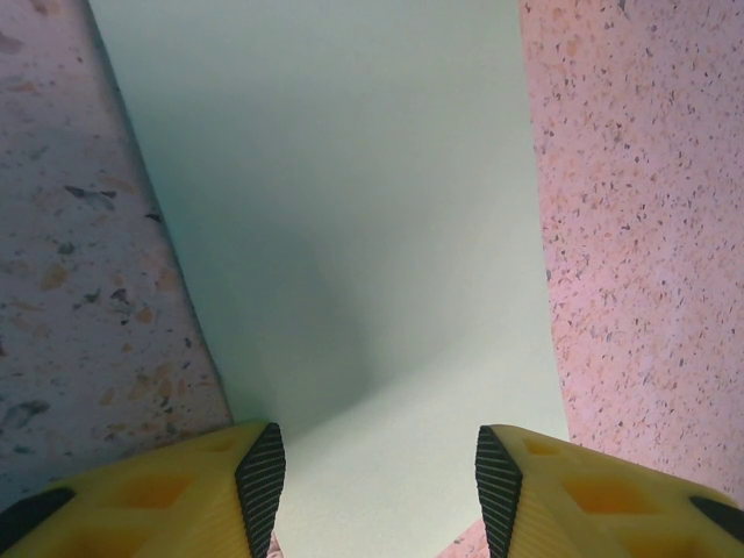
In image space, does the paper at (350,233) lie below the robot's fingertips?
no
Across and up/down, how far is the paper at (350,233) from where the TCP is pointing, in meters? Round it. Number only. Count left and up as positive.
[+0.01, +0.04]
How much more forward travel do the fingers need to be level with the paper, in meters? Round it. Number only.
0.02
